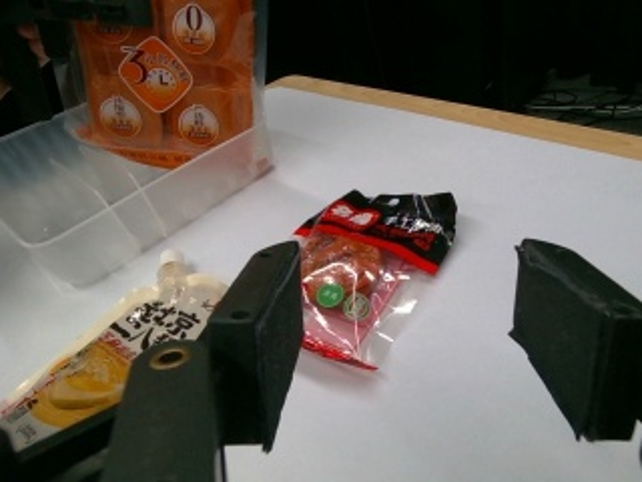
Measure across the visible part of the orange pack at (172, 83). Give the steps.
Actual size ~ 14.5 cm
Edge pixels: (85, 87), (255, 80)
Size in the image = sqrt((255 - 85)**2 + (87 - 80)**2) = 170 px
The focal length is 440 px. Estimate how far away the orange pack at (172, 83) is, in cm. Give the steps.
Distance from the camera = focal length * actual size / size in the image = 440 * 14.5 / 170 = 37.5 cm
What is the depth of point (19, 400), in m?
0.251
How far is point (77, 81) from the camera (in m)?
0.377
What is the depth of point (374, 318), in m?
0.260
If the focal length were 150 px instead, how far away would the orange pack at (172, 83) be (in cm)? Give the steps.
Distance from the camera = focal length * actual size / size in the image = 150 * 14.5 / 170 = 12.8 cm
